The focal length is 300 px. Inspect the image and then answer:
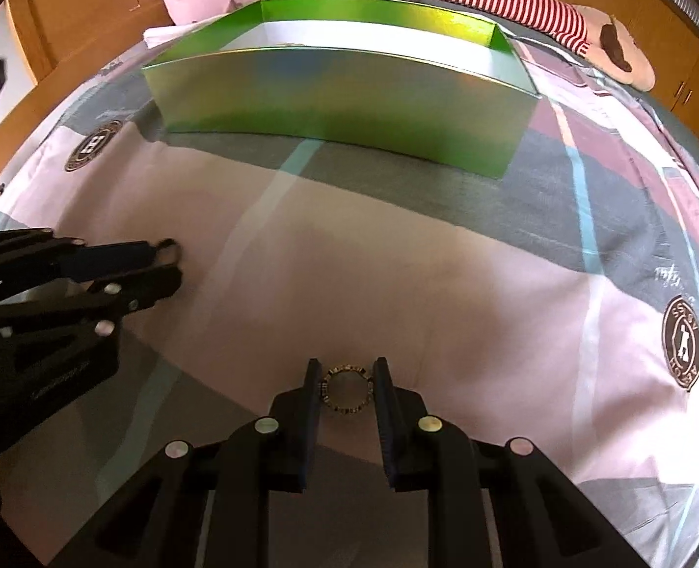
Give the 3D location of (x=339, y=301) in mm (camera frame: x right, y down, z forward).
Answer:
(-5, 8, 144)

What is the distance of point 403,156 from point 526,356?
0.479ft

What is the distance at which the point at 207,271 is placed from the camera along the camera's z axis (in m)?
0.150

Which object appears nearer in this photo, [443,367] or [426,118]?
[443,367]

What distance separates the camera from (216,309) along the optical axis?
0.141 metres

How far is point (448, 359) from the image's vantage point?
0.131 m

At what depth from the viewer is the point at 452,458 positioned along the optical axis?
63 mm

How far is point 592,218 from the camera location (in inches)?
6.86

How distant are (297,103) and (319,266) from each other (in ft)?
0.365

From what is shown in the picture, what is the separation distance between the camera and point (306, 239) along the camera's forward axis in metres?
0.159

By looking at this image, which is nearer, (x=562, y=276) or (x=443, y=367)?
(x=443, y=367)

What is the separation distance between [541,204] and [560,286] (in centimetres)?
6.4

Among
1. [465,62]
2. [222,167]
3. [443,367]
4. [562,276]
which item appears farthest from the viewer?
[465,62]

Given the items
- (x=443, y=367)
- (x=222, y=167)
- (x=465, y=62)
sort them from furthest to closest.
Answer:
(x=465, y=62)
(x=222, y=167)
(x=443, y=367)

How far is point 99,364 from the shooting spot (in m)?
0.065

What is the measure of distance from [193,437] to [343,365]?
0.258 feet

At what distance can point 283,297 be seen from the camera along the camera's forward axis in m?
0.144

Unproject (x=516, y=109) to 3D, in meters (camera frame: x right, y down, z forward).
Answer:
(0.094, -0.099, 0.131)

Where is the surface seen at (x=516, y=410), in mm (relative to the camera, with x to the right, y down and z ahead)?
(79, 59, 119)

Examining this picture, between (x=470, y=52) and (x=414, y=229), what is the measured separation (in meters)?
0.261

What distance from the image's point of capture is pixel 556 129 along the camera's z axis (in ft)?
0.743

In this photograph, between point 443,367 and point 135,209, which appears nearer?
point 443,367

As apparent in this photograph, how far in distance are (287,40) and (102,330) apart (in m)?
0.378
